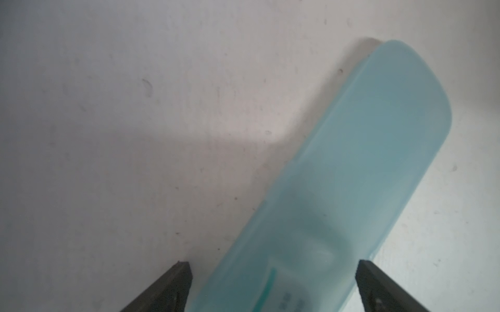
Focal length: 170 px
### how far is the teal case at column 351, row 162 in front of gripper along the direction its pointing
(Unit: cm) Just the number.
4.6

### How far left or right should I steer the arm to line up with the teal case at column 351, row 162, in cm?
5.9 to the right

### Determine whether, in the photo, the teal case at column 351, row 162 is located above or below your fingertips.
above

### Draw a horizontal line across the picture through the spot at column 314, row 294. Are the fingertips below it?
no

